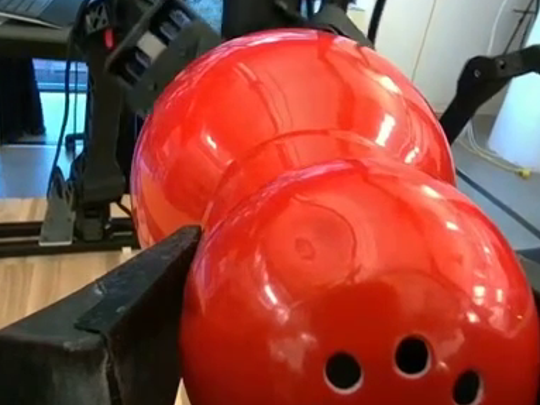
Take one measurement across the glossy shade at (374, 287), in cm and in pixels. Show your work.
Physical size ≈ 5.4 cm
Edges: (186, 287), (529, 287)
Size in pixels = 529 − 186 = 343 px
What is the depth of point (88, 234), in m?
0.759
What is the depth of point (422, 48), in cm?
332.2
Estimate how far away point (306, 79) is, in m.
0.121
